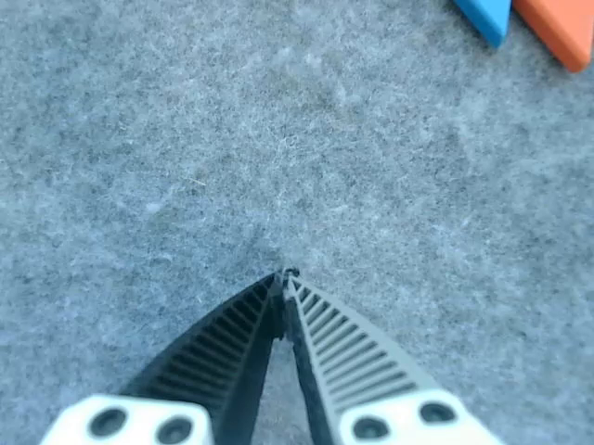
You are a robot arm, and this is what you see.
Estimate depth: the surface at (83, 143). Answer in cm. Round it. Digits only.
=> 14
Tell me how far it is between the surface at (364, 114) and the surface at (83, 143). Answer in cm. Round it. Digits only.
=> 9
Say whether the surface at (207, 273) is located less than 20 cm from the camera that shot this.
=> Yes.
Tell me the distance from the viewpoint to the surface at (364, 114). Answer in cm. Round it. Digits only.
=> 13
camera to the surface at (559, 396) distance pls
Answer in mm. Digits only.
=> 120
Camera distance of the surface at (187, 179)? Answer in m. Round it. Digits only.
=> 0.14
